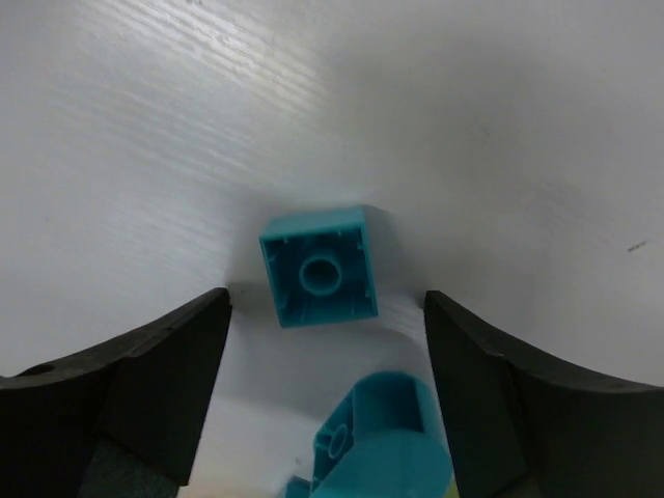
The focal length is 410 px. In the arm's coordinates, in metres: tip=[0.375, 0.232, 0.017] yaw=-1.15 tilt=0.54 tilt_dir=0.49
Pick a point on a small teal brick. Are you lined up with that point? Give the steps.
Small teal brick: pixel (317, 266)
Spot straight below the gripper: (325, 298)
Offset right in the picture ≈ 0.000 m
Offset up in the picture ≈ 0.019 m
Picture right, in the arm's axes = (cos(yaw), sin(yaw)) = (cos(-1.15), sin(-1.15)) = (0.408, -0.913)
Picture up, in the arm's axes = (-sin(yaw), cos(yaw)) = (0.913, 0.408)
Move = offset right × picture right + offset up × picture up = 0.000 × (0.408, -0.913) + 0.019 × (0.913, 0.408) = (0.017, 0.008) m
Goal = tip + move = (0.375, 0.232) + (0.017, 0.008) = (0.392, 0.240) m
Distance to move = √(0.017² + 0.008²) = 0.019 m
Lined up (within 0.02 m)? 0.019 < 0.02, so yes
